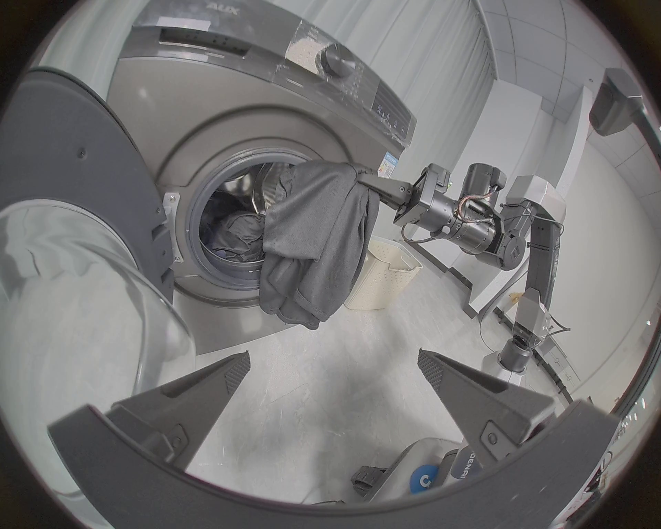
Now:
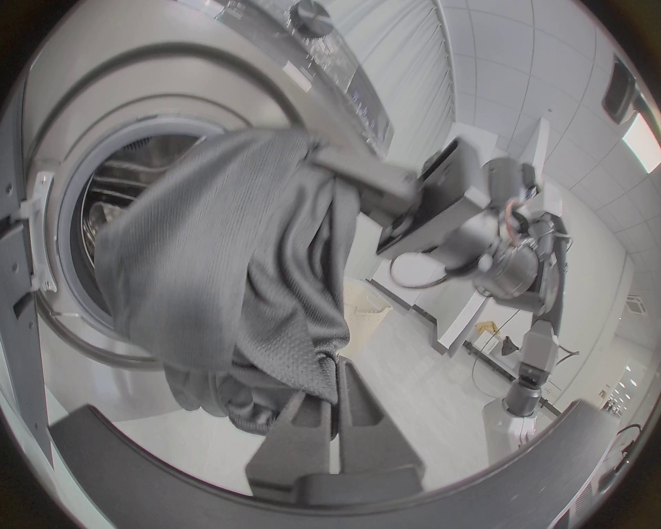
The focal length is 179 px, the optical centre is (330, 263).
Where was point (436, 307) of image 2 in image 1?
[472, 272]
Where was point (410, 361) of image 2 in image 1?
[439, 319]
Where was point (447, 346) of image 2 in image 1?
[477, 311]
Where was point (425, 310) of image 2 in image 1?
[462, 274]
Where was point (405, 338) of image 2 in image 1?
[437, 298]
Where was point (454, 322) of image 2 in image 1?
[486, 288]
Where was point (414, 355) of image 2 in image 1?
[444, 314]
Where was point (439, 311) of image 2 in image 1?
[475, 276]
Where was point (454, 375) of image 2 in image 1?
[480, 340]
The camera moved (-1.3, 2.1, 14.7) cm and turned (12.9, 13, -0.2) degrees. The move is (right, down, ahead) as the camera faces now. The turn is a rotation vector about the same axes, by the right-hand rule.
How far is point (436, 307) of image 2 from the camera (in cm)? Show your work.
Match in image 1: (472, 272)
Lens distortion: too large to triangulate
Depth by eye ≈ 228.3 cm
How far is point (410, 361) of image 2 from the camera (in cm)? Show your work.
Match in image 1: (439, 319)
Lens distortion: too large to triangulate
Depth by eye ≈ 113.1 cm
